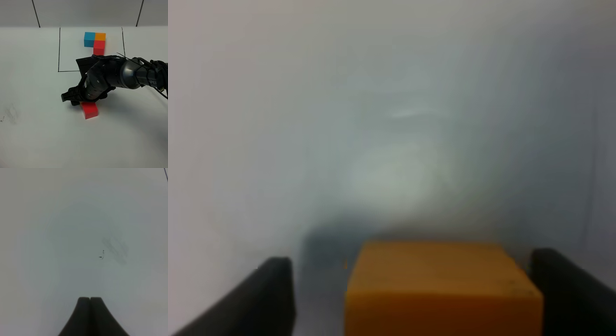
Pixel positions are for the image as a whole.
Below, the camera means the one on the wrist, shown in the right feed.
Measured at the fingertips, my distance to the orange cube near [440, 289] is 0.033 metres.
